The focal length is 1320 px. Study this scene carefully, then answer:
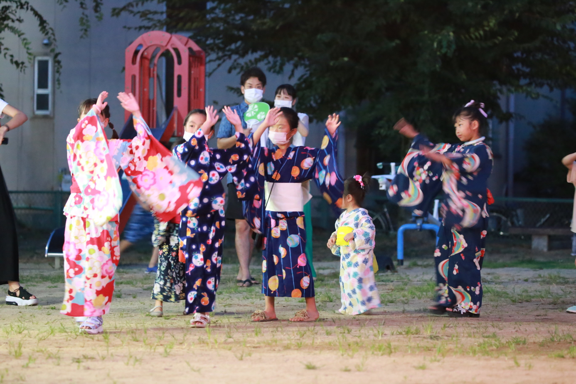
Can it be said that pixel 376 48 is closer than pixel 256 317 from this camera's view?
No

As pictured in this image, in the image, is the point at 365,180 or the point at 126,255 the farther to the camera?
the point at 126,255

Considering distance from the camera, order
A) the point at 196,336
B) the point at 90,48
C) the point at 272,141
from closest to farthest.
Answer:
1. the point at 196,336
2. the point at 272,141
3. the point at 90,48

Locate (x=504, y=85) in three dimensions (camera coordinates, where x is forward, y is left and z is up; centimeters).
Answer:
(2311, -380, 187)

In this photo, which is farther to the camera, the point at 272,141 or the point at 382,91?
the point at 382,91

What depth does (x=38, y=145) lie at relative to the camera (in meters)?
30.9

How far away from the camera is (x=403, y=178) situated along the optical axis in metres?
10.6

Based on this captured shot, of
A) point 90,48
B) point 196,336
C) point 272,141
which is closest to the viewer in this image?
point 196,336

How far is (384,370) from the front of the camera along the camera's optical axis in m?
6.49

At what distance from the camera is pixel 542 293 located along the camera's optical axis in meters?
12.5

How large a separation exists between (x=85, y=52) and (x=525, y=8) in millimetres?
13081

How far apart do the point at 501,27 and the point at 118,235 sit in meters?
13.3

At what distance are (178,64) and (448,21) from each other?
449 cm

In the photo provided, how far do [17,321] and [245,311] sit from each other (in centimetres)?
188

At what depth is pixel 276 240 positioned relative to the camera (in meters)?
9.54

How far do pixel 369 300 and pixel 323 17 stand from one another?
1229cm

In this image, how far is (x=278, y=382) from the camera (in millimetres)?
6000

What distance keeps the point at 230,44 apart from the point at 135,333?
15.3m

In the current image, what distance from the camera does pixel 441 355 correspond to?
7.11 metres

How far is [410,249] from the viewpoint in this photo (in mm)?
23312

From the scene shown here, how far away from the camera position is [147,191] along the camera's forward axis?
9141 mm

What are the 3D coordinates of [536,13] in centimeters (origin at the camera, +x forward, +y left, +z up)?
(2073, -391, 282)

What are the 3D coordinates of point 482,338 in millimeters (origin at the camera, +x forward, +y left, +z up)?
(8055, -1190, -896)
